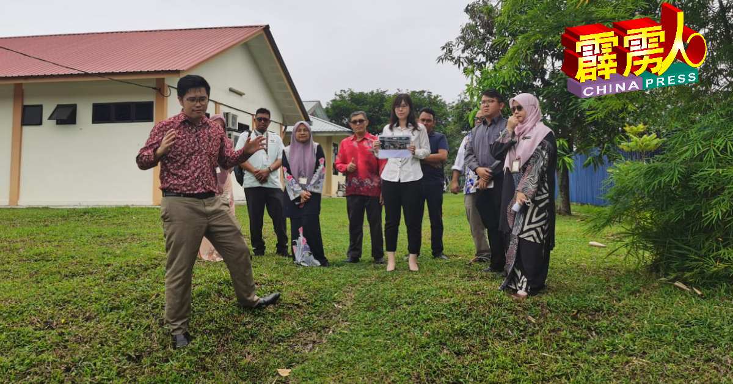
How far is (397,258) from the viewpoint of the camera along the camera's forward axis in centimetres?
605

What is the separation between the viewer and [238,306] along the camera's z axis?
13.0ft

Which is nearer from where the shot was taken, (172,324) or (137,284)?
(172,324)

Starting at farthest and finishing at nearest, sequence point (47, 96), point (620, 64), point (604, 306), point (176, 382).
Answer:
1. point (47, 96)
2. point (620, 64)
3. point (604, 306)
4. point (176, 382)

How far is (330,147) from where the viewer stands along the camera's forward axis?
80.3ft

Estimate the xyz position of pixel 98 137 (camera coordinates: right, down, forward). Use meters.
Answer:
(-7.17, -1.45, 12.59)

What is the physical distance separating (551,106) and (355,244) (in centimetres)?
866

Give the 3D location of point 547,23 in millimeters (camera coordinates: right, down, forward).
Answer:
(1996, -1854, 5184)

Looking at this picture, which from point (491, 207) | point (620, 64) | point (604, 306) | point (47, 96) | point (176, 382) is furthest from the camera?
point (47, 96)

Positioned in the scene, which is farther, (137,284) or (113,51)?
(113,51)

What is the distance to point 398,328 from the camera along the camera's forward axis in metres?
3.68

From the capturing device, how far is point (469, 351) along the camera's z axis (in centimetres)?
336

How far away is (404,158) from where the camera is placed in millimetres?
5000

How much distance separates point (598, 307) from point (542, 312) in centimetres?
47

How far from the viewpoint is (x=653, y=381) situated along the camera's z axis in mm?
2902

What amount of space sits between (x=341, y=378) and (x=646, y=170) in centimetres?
332

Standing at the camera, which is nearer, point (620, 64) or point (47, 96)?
point (620, 64)

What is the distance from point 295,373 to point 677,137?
3.92 m

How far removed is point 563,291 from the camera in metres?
4.10

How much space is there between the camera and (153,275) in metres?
4.62

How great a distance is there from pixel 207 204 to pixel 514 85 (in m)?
10.8

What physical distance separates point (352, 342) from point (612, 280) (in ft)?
8.73

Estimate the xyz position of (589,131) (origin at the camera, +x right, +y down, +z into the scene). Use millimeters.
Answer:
(5938, -1605, 12547)
